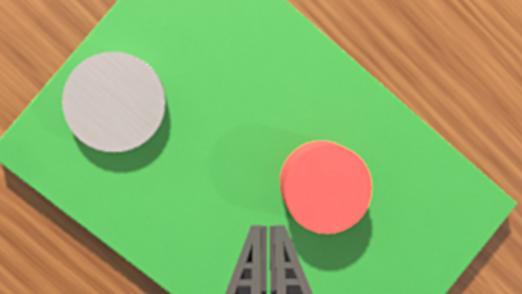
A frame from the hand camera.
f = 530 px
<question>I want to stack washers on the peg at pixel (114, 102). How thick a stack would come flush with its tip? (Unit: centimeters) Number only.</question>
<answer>0.6</answer>
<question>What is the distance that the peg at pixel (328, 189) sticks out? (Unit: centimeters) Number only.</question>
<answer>1.4</answer>
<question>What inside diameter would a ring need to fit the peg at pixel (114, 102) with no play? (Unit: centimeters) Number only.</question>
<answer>3.6</answer>
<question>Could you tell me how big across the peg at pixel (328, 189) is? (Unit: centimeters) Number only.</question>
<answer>3.3</answer>
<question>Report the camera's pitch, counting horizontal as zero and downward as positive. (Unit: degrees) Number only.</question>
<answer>81</answer>
